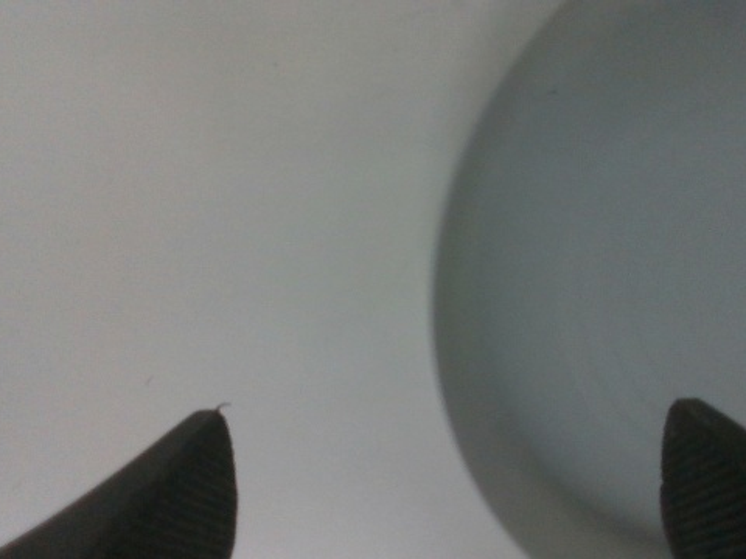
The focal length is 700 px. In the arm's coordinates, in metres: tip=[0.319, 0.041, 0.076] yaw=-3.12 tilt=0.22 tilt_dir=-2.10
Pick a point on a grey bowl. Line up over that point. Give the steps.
Grey bowl: at (672, 247)
Where the gripper would land: (414, 350)
Gap right in the image ≈ 0.065 m
Gap up in the image ≈ 0.024 m
Image right, in the arm's axes = (cos(yaw), sin(yaw)) = (cos(-3.12), sin(-3.12)) = (-1.000, -0.022)
Image up, in the arm's axes = (-sin(yaw), cos(yaw)) = (0.022, -1.000)
Move = gap right · image right + gap up · image up = 0.065 · (-1.000, -0.022) + 0.024 · (0.022, -1.000) = (-0.064, -0.025) m
Goal = tip + move = (0.319, 0.041) + (-0.064, -0.025) = (0.255, 0.016) m
Distance to move = √((-0.064)² + (-0.025)²) = 0.069 m
Lined up already (within 0.02 m)? 0.069 ≥ 0.02, so no
